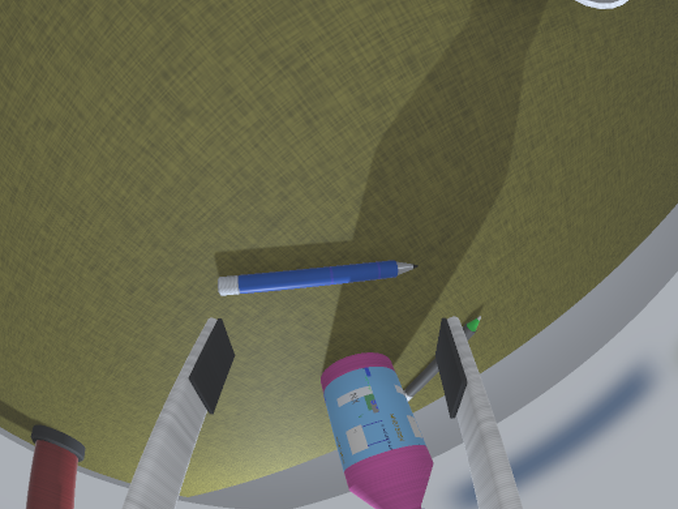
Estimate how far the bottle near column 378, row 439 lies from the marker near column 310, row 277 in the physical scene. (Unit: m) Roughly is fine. Roughly 0.13 m.
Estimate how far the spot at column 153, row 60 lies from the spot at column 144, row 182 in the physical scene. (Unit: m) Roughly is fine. Roughly 0.06 m.
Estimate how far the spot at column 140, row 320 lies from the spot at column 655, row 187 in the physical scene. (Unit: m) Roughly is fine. Roughly 0.52 m.
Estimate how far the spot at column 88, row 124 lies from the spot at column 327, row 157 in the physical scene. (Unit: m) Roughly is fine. Roughly 0.13 m.
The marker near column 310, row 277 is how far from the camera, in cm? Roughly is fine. Estimated at 18 cm.
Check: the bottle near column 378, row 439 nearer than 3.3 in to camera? No.
